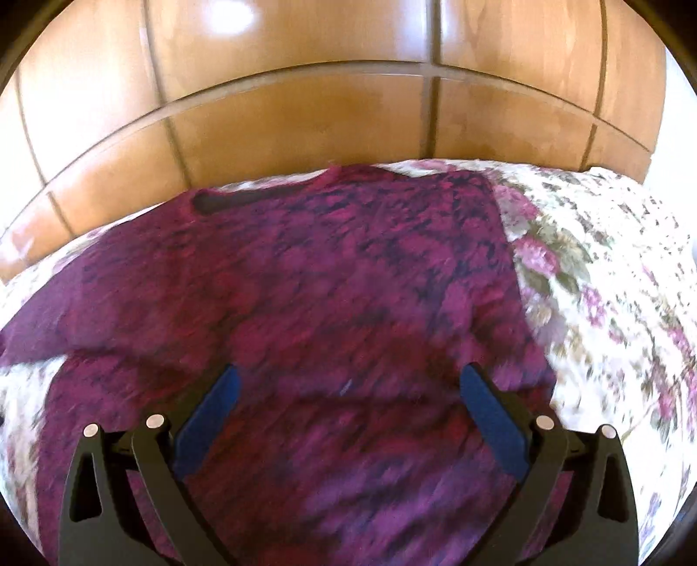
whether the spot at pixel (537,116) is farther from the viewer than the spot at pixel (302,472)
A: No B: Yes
B
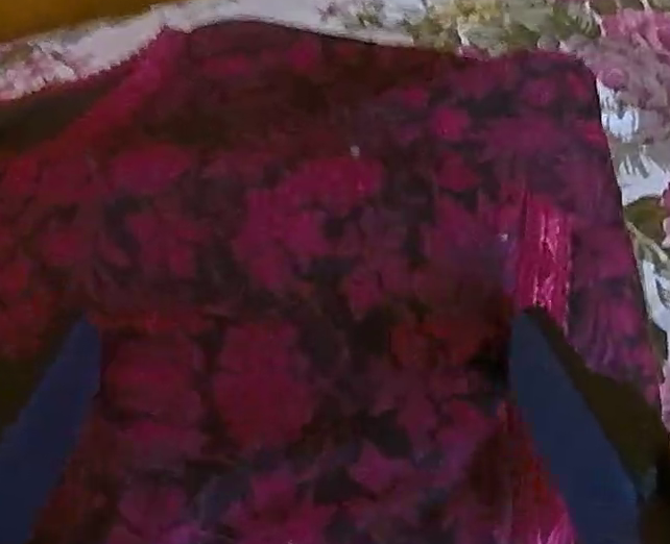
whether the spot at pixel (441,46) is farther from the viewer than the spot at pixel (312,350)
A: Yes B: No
A
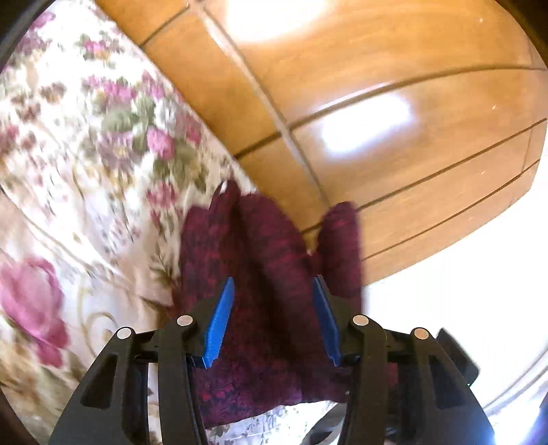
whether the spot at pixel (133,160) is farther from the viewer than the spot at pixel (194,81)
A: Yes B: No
B
